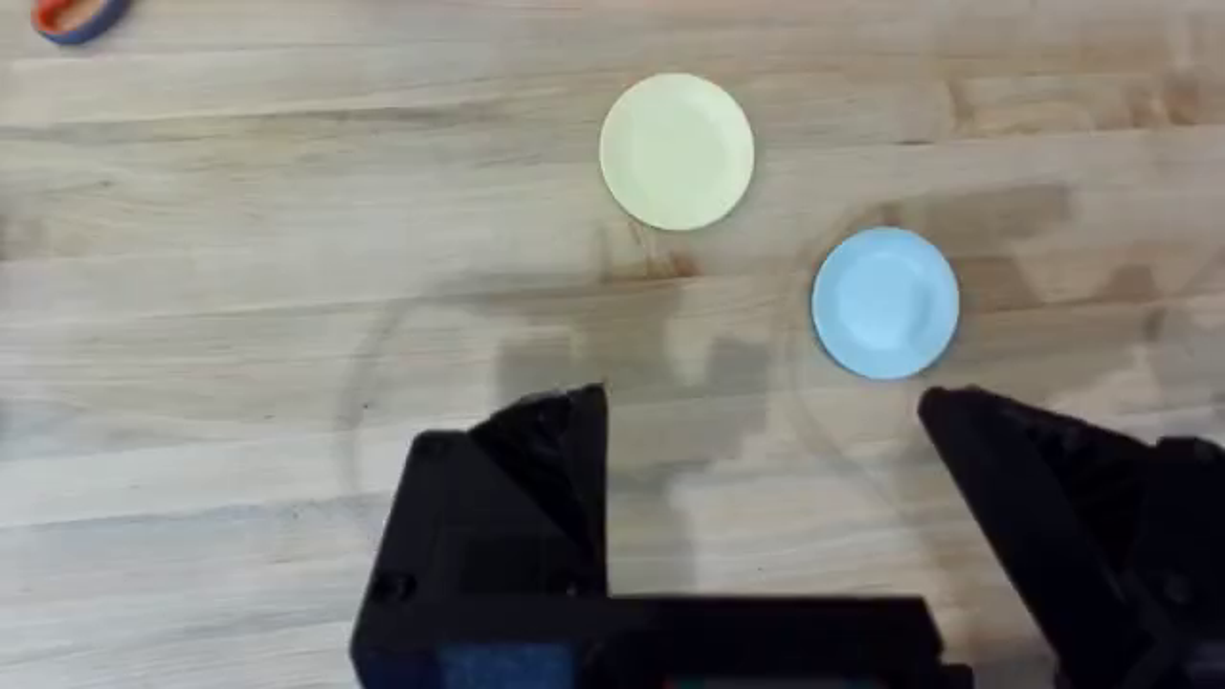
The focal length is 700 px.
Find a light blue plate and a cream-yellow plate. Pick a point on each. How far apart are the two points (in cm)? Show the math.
Light blue plate: at (887, 299), depth ~ 53.1 cm
Cream-yellow plate: at (678, 134), depth ~ 51.4 cm
Gap across the image ~ 20.1 cm
Depth gap = 53.1 - 51.4 = 1.7 cm
Straight-line distance = sqrt(gap across the image**2 + depth gap**2) = sqrt(20.1**2 + 1.7**2) = 20.2 cm
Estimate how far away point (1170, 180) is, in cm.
55.4
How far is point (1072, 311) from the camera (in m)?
0.549
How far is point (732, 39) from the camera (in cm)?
52.1
